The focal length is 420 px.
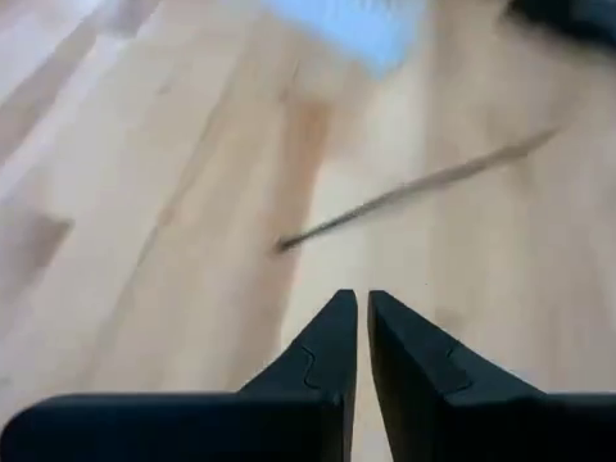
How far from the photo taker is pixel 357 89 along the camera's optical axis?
14.23 inches

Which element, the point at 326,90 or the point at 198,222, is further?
the point at 326,90

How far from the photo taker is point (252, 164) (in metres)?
0.302

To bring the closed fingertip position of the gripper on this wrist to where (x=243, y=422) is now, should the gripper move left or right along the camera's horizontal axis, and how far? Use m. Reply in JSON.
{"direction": "left", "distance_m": 0.020}

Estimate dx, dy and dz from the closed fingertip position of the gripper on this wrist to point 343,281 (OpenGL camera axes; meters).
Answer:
(0.008, -0.012, -0.153)

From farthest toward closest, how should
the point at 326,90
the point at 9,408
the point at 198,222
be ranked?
the point at 326,90 → the point at 198,222 → the point at 9,408

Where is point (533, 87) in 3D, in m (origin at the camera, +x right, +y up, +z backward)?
(0.222, 0.141, -0.400)

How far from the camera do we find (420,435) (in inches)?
2.55

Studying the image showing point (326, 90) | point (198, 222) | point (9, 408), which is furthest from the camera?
point (326, 90)

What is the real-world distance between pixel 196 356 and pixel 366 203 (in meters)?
0.152

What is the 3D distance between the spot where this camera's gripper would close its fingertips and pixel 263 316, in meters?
0.144

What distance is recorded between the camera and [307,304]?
0.824 ft

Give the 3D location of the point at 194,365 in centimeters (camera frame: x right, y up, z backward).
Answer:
(-6.1, -7.2, -22.5)

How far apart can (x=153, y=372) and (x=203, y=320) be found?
0.122 feet

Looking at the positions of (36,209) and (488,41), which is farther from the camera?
(488,41)

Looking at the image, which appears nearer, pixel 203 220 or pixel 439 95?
pixel 203 220

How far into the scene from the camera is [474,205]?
1.016 ft

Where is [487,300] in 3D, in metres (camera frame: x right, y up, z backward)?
(0.119, -0.046, -0.269)

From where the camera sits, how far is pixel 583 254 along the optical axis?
300 millimetres

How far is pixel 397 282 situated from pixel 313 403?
241 mm

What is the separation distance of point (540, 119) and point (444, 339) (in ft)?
1.234

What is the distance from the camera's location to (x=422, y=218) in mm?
297

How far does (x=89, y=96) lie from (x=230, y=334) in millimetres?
212

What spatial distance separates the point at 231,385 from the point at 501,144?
29.0cm

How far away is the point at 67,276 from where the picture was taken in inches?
9.50

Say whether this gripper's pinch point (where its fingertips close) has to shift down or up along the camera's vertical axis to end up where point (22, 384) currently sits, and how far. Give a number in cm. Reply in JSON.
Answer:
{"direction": "down", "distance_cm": 5.6}

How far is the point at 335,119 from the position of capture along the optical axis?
33.7cm
